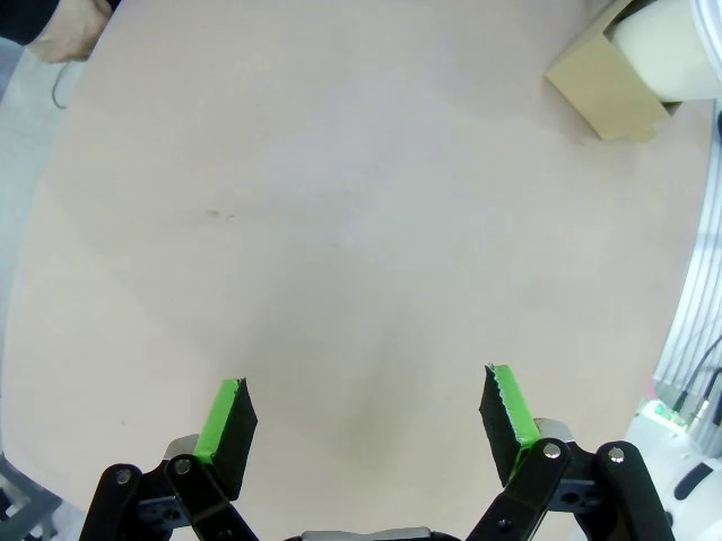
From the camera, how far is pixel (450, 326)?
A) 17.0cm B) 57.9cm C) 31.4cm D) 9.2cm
C
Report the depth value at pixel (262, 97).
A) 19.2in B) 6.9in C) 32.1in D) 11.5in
D
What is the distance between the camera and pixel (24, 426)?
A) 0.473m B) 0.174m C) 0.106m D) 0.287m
D
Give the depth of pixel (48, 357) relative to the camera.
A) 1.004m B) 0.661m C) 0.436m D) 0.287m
D
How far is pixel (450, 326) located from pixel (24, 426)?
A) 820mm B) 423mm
B
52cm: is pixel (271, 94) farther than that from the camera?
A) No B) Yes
A
